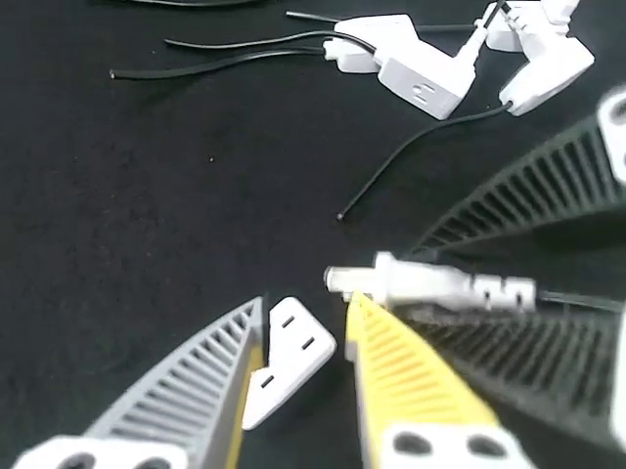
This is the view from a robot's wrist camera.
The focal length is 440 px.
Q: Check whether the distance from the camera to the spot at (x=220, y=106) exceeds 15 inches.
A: nope
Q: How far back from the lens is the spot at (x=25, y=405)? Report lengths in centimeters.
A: approx. 18.4 centimeters
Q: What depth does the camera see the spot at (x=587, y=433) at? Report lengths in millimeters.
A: approx. 74 millimeters
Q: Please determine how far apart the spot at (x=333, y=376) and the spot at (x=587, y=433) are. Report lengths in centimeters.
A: approx. 12.7 centimeters
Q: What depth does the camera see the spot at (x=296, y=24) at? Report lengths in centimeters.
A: approx. 27.7 centimeters
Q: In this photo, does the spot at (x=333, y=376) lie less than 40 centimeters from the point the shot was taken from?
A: yep
